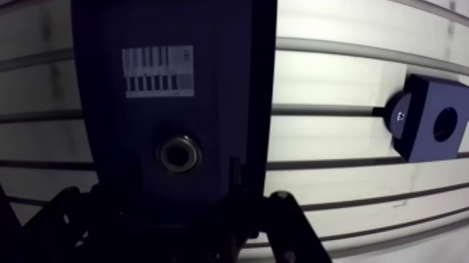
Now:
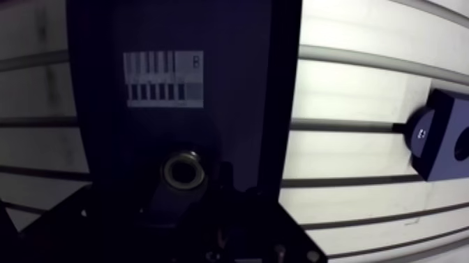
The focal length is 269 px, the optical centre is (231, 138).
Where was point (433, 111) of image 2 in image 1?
[409, 95]
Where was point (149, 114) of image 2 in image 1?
[145, 103]
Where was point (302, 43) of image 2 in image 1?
[281, 35]
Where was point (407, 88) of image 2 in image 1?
[384, 74]
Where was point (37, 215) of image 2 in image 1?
[39, 207]
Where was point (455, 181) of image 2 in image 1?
[439, 164]
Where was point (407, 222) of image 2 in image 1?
[395, 204]
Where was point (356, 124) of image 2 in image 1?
[336, 109]
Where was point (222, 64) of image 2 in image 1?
[210, 57]
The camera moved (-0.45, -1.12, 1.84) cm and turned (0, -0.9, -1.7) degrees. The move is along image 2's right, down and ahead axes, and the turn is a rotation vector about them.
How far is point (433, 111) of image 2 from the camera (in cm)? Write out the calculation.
Match in image 1: (409, 95)
Lens distortion: too large to triangulate
Estimated depth ≈ 16.9 cm
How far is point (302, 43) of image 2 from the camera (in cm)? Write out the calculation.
Match in image 1: (281, 35)
Lens distortion: too large to triangulate
Estimated depth ≈ 15.6 cm
